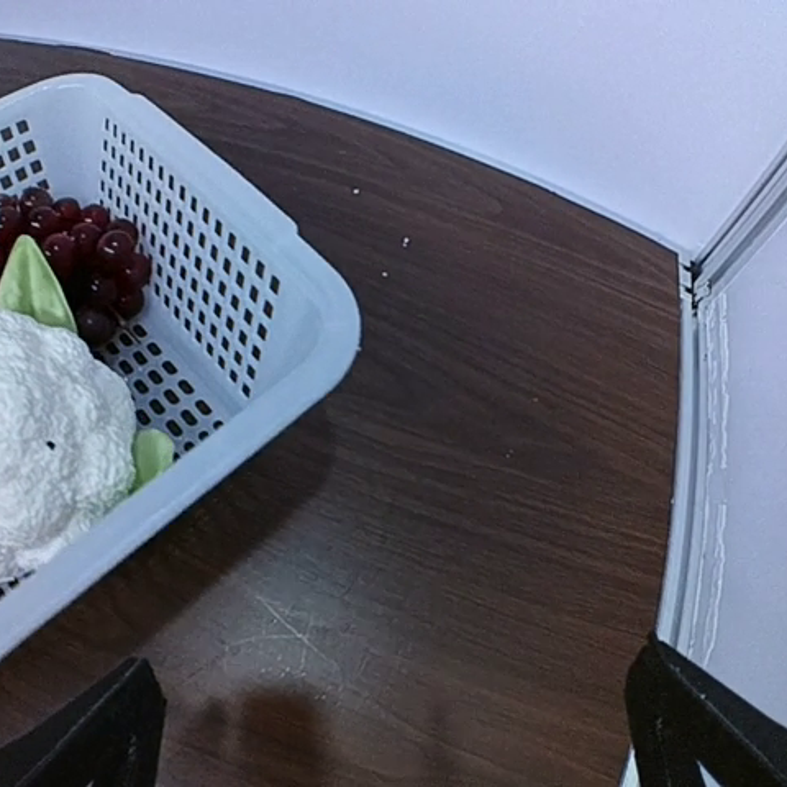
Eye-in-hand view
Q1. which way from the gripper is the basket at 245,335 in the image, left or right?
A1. left

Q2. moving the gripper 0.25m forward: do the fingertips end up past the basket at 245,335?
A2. yes

